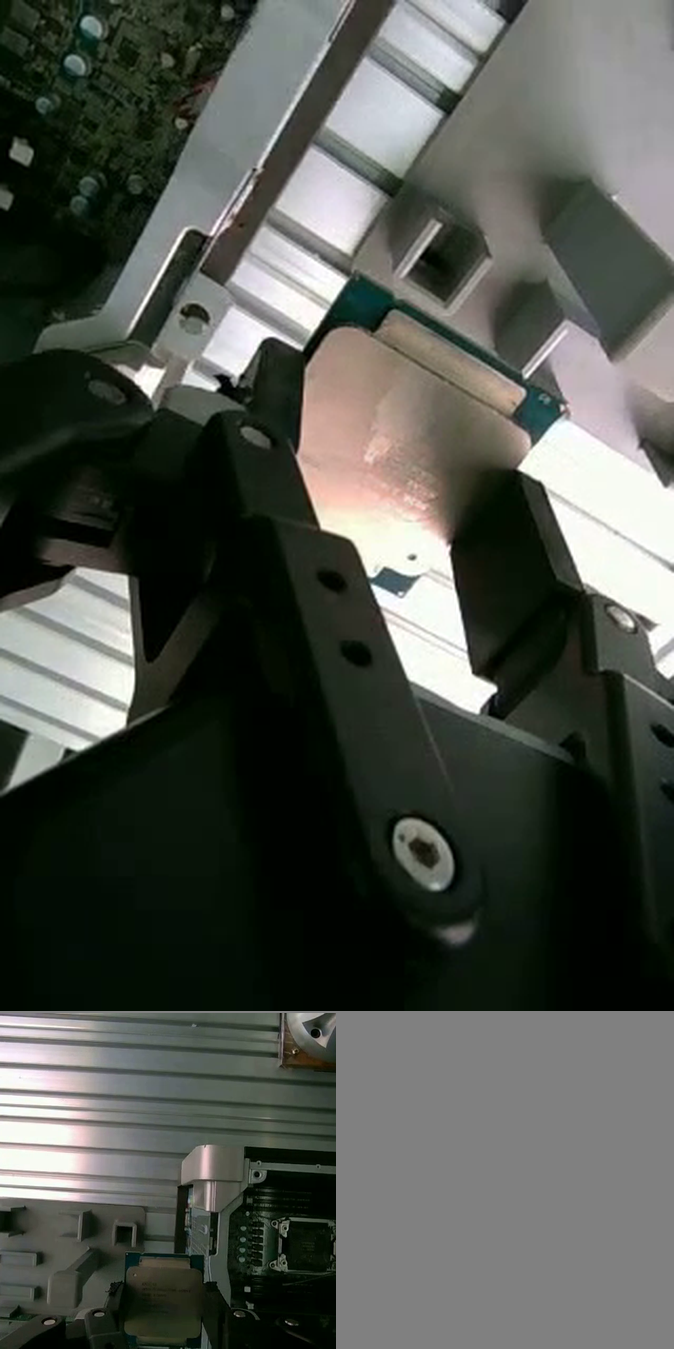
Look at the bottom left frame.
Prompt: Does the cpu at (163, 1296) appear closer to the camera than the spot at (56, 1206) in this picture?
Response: Yes

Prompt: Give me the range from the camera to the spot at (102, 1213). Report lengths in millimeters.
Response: 386mm or so.

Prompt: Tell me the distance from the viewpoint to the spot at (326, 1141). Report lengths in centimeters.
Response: It's roughly 42.3cm from the lens.

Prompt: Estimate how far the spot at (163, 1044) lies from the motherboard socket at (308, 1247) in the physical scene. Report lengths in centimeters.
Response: Close to 35.4cm.

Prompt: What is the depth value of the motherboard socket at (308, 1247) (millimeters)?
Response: The camera is 385mm from the motherboard socket at (308, 1247).

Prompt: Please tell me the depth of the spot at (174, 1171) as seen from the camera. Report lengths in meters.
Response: 0.402m.

